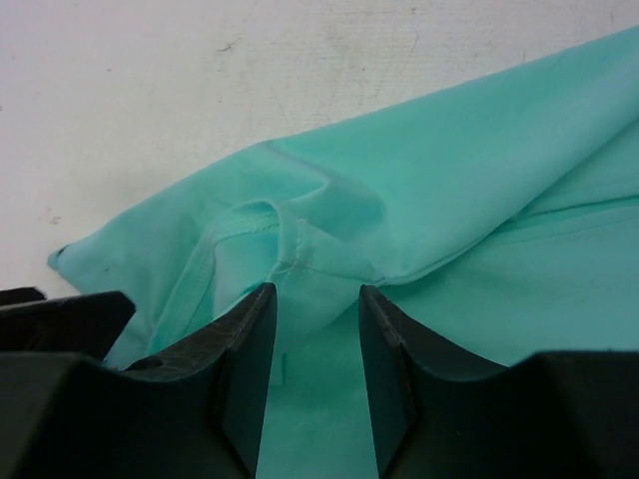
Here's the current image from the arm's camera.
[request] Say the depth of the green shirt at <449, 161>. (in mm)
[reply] 230mm
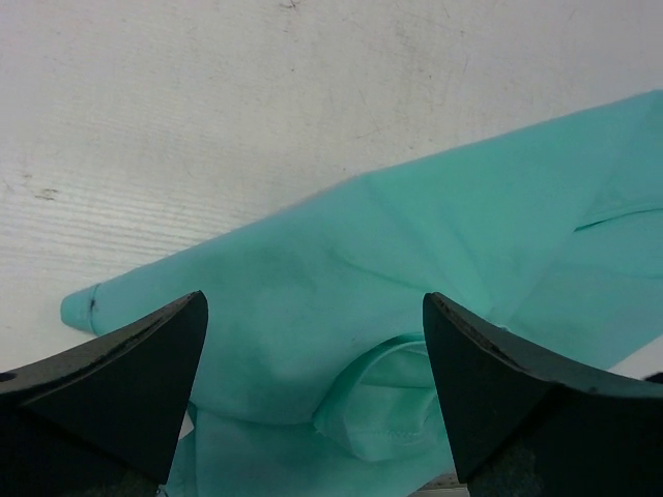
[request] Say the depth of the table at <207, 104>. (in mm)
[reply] 238mm
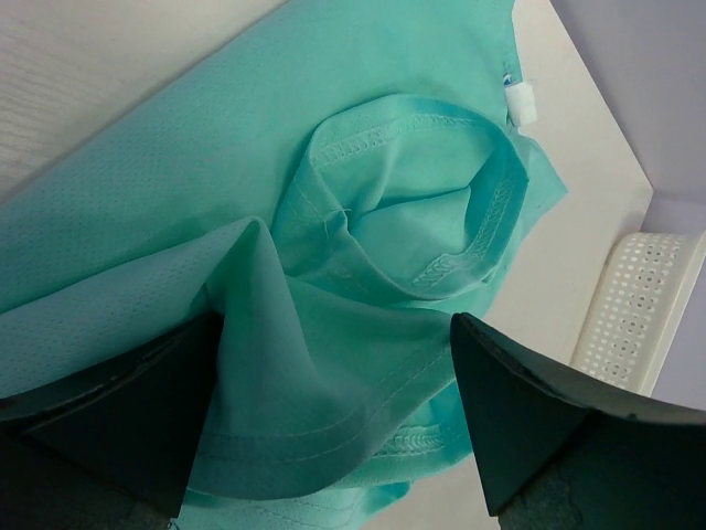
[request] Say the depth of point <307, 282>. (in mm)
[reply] 146mm
